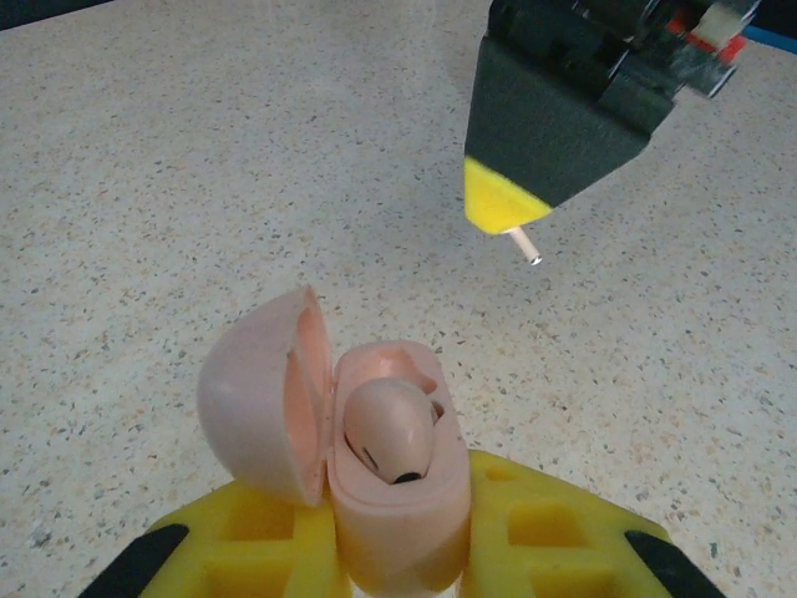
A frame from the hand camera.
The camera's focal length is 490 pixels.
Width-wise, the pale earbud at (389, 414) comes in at 13mm.
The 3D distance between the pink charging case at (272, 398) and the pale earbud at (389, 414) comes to 16mm.
